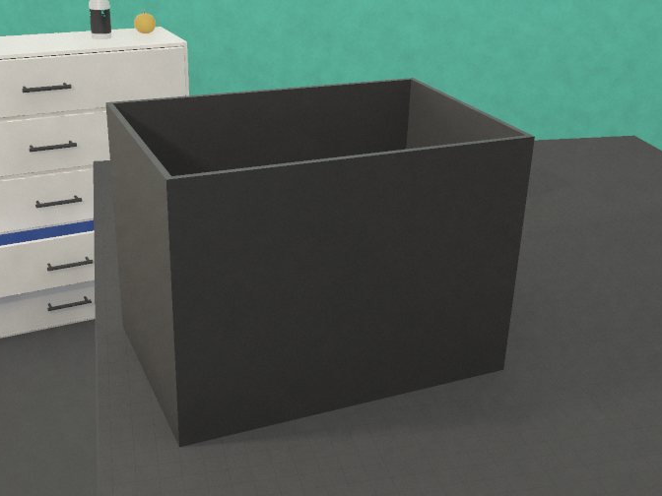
In the actual world, the spot at 208,305 is how far from the spot at 489,157? A rough figure will do.
25 cm
Hey, which is nearer the camera, the spot at 541,454 or the spot at 184,75?
the spot at 541,454
How far away does the spot at 35,233 sit from the point where this was shot? A rough figure will do.
262 cm
How far is the spot at 208,305 from me, looking through this camera? A rough figure will do.
64 cm
What is the depth value of the spot at 489,157? A rough figure will do.
70 cm
Of the two, the spot at 118,449 and the spot at 124,318, which is closest to the camera?
the spot at 118,449
